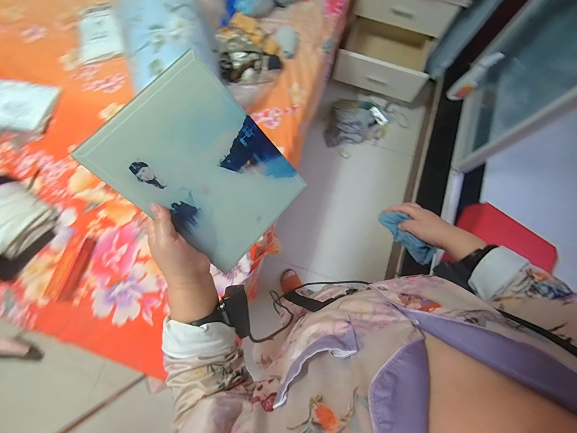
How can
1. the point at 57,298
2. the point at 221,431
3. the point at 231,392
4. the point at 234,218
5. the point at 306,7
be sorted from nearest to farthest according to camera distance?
the point at 221,431 → the point at 231,392 → the point at 234,218 → the point at 57,298 → the point at 306,7

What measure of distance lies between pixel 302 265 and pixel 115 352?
0.836 metres

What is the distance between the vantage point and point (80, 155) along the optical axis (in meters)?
0.291

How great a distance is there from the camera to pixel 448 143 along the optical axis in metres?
1.295

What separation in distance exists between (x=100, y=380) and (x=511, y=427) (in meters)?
1.767

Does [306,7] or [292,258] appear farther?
[292,258]

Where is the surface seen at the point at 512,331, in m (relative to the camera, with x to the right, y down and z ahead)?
(0.188, 0.096, 0.212)

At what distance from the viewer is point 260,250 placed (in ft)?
2.870

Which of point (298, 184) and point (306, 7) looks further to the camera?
point (306, 7)

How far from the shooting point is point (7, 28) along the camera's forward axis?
102.7 centimetres

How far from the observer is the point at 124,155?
308mm

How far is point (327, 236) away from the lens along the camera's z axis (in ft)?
4.420

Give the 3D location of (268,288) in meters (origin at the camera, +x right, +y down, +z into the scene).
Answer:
(-0.102, 0.358, 1.265)

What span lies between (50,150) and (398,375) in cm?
122.8

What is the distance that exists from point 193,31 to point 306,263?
1061mm

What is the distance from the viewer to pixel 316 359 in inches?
10.14

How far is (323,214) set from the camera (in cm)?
134.9

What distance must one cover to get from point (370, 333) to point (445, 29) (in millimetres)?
1587

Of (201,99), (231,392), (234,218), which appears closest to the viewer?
(231,392)

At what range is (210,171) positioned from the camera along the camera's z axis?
0.355 metres

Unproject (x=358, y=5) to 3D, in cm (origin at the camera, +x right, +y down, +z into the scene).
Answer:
(37.1, -111.9, 134.3)

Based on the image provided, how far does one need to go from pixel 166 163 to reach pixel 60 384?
161.8 centimetres

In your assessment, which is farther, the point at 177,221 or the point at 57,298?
the point at 57,298
